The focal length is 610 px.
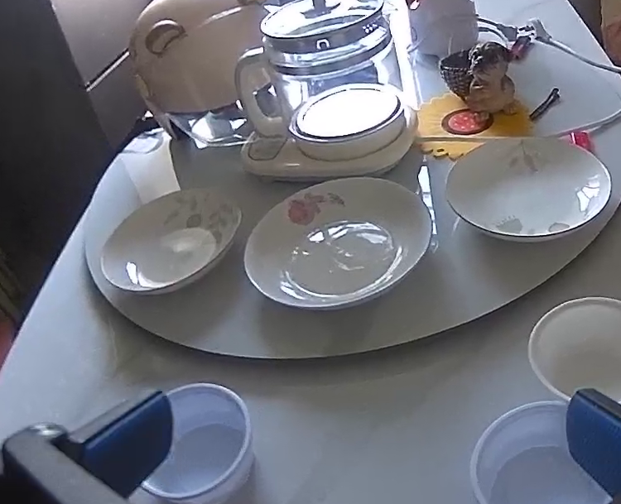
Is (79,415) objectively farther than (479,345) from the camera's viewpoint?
Yes

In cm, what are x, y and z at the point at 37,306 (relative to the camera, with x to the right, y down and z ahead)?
(-38.0, 7.5, 79.5)

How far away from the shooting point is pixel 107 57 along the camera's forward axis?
176.8 cm

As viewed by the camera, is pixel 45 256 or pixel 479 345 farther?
pixel 45 256

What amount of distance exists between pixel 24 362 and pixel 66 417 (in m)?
0.13

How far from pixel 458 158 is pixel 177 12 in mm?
452

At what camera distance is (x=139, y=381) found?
64.3cm

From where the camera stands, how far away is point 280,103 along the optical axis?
0.78 m

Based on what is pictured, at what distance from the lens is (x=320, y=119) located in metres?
0.79

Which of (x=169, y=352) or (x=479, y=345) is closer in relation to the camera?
(x=479, y=345)

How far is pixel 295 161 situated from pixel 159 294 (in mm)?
246

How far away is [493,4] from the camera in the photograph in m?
1.20

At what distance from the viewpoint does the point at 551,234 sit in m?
0.58

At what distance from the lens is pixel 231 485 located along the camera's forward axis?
0.50m

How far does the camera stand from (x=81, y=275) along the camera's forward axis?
0.82 meters

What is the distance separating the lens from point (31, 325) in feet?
2.52

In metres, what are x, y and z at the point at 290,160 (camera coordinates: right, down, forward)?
(-0.027, -0.119, 0.791)

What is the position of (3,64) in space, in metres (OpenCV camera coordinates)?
(-0.965, -0.575, 1.684)

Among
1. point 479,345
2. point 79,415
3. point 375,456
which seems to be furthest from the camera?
point 79,415

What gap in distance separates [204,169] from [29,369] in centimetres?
38.7

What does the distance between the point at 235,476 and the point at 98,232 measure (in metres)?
0.48

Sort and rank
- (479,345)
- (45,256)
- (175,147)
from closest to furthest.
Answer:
(479,345) → (175,147) → (45,256)

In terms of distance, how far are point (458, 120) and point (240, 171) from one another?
0.32m
